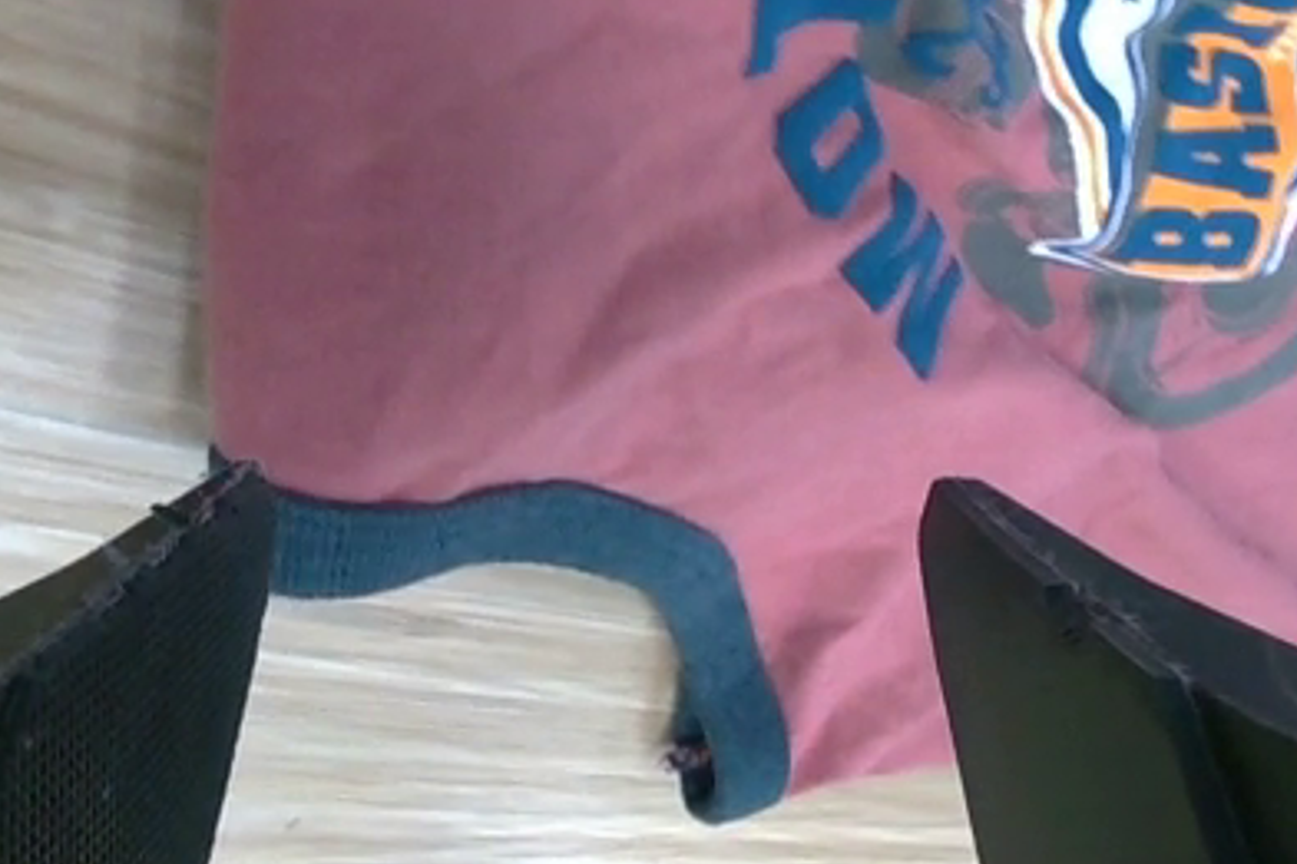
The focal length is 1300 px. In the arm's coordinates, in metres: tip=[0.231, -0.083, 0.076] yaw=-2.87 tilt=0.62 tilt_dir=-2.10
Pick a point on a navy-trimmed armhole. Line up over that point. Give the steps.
Navy-trimmed armhole: at (342, 547)
Where the gripper would land: (484, 357)
Offset right in the image ≈ -0.022 m
Offset up in the image ≈ -0.024 m
Image right, in the arm's axes = (cos(yaw), sin(yaw)) = (cos(-2.87), sin(-2.87)) = (-0.963, -0.268)
Image up, in the arm's axes = (-sin(yaw), cos(yaw)) = (0.268, -0.963)
Move = offset right × image right + offset up × image up = -0.022 × (-0.963, -0.268) + (-0.024) × (0.268, -0.963) = (0.015, 0.029) m
New position = tip + move = (0.231, -0.083) + (0.015, 0.029) = (0.246, -0.054) m
Length of the move = √(0.015² + 0.029²) = 0.033 m
Lined up to begin with (within 0.02 m)? 0.033 ≥ 0.02, so no
